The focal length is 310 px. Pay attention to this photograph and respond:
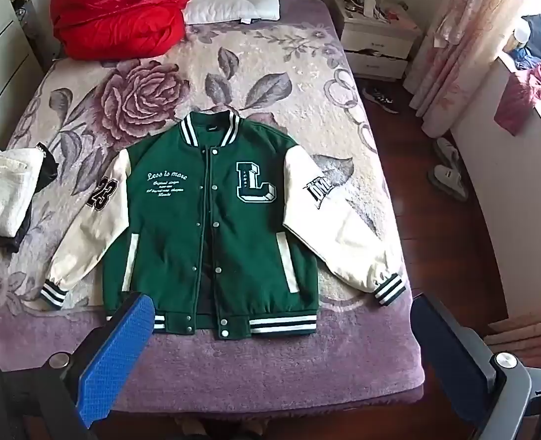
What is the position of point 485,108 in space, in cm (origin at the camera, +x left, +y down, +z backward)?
(-106.4, -54.8, -117.1)

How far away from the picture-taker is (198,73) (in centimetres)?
107.2

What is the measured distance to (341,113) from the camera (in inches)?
39.37

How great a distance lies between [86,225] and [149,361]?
0.41 meters

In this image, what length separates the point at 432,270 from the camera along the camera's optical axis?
3.949 feet

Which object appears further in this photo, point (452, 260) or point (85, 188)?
point (452, 260)

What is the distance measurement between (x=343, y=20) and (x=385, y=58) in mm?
380

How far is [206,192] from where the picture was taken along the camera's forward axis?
2.719ft

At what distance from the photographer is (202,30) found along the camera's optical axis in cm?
119.0

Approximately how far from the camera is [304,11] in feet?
4.27

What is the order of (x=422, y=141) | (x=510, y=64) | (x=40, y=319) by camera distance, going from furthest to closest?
1. (x=422, y=141)
2. (x=510, y=64)
3. (x=40, y=319)

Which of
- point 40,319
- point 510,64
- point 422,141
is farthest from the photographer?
point 422,141

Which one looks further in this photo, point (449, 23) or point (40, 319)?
point (449, 23)

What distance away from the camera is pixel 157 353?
652mm

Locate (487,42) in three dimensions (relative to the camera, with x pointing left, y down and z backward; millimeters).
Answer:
(-958, -785, -931)

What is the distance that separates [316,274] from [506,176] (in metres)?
1.09

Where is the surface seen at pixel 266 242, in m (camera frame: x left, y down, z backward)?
(0.010, 0.058, -0.776)

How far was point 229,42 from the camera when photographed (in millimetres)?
1157

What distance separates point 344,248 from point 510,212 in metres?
0.96

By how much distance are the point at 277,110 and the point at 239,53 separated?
1.234 feet

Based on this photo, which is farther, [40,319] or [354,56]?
[354,56]

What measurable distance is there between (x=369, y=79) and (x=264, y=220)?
55.66 inches

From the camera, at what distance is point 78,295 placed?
27.15 inches
